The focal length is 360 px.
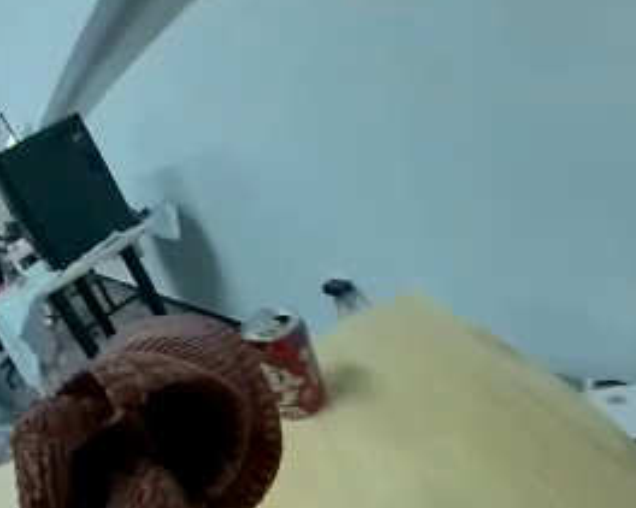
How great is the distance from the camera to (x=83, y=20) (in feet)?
3.523

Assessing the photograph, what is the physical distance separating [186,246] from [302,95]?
3.569 ft

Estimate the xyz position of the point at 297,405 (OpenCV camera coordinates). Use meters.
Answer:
(-0.011, 0.124, 0.297)

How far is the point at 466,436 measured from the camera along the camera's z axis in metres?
0.260

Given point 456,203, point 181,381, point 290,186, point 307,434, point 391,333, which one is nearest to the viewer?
point 181,381

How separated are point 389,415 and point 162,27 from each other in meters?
1.343

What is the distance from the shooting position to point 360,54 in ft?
2.720

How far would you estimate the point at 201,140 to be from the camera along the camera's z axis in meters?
1.323

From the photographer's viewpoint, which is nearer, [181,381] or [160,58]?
[181,381]

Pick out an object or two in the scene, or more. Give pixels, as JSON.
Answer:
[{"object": "cloth", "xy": [145, 463]}]

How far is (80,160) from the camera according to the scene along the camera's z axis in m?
1.166

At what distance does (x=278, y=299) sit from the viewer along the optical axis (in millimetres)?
1482

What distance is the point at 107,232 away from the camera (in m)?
1.239

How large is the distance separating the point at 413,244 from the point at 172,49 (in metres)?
0.973

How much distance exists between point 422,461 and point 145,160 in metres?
1.765

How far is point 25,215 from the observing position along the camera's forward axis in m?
1.022

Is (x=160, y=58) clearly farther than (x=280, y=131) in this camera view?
Yes

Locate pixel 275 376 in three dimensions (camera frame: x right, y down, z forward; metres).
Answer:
(-0.029, 0.095, 0.284)
